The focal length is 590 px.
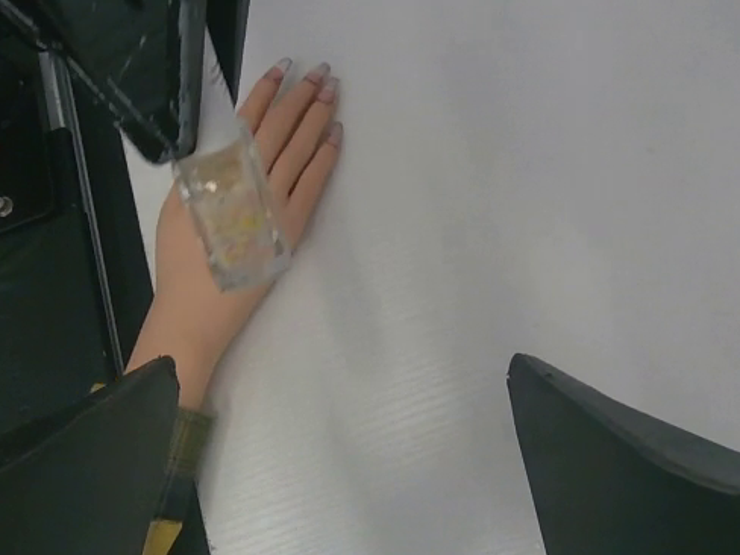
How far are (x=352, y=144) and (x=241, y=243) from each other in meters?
0.237

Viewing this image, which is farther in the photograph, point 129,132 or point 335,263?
point 335,263

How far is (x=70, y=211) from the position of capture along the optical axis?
0.379 m

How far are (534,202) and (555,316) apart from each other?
6.7 centimetres

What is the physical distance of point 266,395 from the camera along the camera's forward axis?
331 mm

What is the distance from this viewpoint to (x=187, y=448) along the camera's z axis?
0.301 m

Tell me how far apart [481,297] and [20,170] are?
1.023 feet

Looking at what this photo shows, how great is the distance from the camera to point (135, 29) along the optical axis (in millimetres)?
114

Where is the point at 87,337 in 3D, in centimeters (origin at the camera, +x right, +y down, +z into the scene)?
(-17.3, 3.7, 35.3)

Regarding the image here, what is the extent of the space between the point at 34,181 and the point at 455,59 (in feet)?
0.932

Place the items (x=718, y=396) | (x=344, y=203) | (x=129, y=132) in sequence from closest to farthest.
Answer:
(x=129, y=132) < (x=718, y=396) < (x=344, y=203)

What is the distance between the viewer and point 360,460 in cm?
31.4

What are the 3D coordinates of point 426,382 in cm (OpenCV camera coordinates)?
(3.1, 5.7, 32.1)

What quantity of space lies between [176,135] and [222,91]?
17mm

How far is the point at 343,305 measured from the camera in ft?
1.115

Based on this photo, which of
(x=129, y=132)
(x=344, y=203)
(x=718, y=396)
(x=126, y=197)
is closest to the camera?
(x=129, y=132)

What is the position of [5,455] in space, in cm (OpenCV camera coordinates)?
(-5.4, 2.7, 8.4)

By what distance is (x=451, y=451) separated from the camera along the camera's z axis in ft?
1.015

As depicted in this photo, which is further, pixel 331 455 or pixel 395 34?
pixel 395 34

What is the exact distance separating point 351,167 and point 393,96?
5.4 cm

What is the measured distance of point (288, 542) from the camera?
1.006 ft

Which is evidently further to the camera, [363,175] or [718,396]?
[363,175]

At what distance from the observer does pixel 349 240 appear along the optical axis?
1.151 ft
